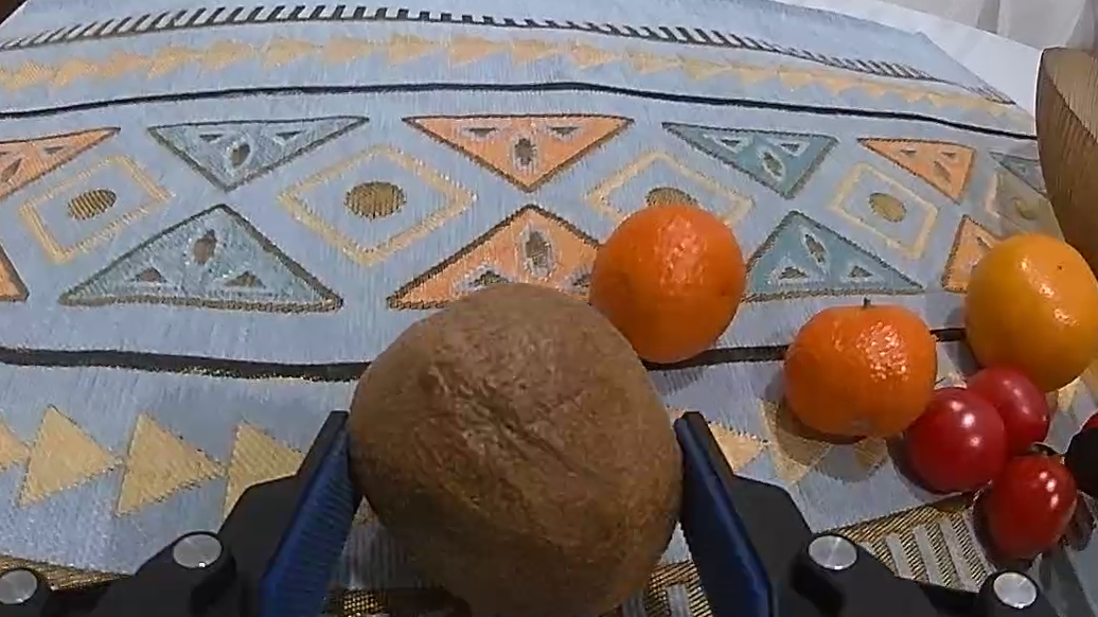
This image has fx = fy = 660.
The real width of the brown kiwi at (513, 448) is roughly 0.049 metres.
From the viewpoint of this photo, the brown kiwi at (513, 448) is 0.093 metres away.
